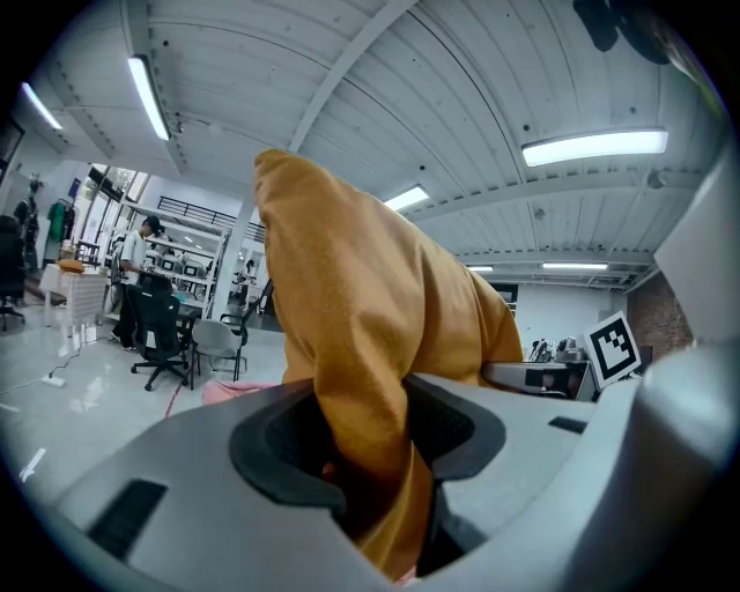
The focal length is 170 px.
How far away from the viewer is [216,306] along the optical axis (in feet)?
8.139

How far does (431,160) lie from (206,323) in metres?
2.757

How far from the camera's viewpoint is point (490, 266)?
3.215 m

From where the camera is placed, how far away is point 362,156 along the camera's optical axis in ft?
5.700

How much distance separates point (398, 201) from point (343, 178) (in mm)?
969

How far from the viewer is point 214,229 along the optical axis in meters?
2.027

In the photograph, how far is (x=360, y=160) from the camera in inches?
71.10

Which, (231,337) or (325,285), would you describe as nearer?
(325,285)

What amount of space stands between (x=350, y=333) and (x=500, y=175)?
242.1cm

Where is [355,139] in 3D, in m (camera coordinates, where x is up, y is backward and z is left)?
(1.650, -1.498, 0.132)

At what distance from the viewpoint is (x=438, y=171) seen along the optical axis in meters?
1.704

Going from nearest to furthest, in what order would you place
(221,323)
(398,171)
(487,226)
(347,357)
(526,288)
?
(347,357)
(221,323)
(398,171)
(487,226)
(526,288)

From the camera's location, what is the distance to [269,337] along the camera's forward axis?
10.425 ft

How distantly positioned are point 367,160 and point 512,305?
16.722 feet

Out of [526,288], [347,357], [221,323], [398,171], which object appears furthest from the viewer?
[526,288]

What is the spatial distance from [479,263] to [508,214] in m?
1.744

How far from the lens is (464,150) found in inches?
52.18

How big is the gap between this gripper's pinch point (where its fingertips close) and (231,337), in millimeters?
1856

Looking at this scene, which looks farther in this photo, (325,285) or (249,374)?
(249,374)

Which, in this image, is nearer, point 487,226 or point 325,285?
point 325,285

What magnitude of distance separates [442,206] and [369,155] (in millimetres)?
1245

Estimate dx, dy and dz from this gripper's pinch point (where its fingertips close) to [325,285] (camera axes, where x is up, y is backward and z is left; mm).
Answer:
(57, 34, 27)

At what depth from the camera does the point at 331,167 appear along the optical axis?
1998 mm

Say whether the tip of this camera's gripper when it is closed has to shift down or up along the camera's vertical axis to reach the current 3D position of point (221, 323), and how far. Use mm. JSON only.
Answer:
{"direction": "down", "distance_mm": 212}

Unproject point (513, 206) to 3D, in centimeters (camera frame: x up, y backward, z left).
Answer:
(119.5, -181.9, -198.7)

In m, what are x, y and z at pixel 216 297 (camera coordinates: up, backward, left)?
(-0.067, -2.473, 2.620)

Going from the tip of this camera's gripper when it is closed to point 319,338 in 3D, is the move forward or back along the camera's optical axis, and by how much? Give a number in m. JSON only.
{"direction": "back", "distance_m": 0.035}
